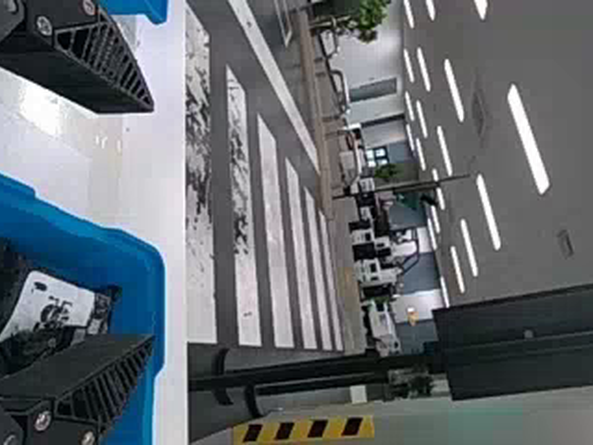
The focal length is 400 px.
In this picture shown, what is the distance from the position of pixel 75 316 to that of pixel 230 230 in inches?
98.45

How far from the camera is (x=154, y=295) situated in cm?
40.1

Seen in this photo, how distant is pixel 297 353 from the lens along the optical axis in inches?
152.19

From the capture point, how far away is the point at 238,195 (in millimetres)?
3077

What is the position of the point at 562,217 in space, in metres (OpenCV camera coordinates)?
(2.623, -0.045, 3.926)

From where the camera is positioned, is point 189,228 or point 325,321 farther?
point 325,321

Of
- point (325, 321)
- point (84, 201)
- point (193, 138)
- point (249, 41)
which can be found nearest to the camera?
point (84, 201)

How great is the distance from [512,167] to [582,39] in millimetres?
2363

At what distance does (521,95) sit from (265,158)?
2.906 m

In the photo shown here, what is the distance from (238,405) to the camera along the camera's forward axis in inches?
96.81

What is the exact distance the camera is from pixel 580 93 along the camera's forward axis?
316.3 cm

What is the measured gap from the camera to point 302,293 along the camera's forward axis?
4.496m

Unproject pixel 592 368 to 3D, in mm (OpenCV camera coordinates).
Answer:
(1041, 514, 1402)

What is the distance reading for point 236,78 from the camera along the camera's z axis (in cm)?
356.8

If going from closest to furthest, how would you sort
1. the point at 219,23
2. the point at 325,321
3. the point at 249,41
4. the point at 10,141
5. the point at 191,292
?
the point at 10,141 → the point at 191,292 → the point at 219,23 → the point at 249,41 → the point at 325,321

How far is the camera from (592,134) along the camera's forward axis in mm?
3109

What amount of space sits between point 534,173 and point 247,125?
10.230ft

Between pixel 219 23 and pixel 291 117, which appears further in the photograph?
pixel 291 117

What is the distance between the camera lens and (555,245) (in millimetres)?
4219

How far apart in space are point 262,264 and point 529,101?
3.282 metres

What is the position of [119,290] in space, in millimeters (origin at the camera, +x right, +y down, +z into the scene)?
(-172, 66, 391)

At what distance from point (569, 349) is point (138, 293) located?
60.51 inches

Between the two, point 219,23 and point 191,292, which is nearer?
point 191,292
